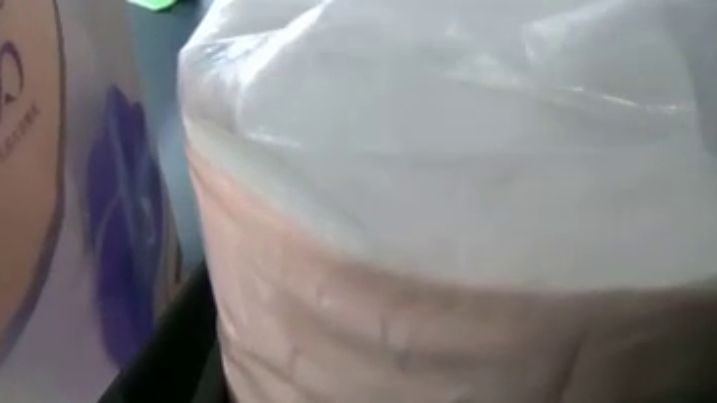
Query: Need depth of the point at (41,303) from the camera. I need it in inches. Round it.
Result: Roughly 5 in.
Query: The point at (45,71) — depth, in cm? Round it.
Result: Roughly 13 cm.
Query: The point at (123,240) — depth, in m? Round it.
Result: Roughly 0.17 m.
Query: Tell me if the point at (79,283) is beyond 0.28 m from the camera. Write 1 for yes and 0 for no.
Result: 0
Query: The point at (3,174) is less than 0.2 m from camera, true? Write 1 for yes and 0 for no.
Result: 1
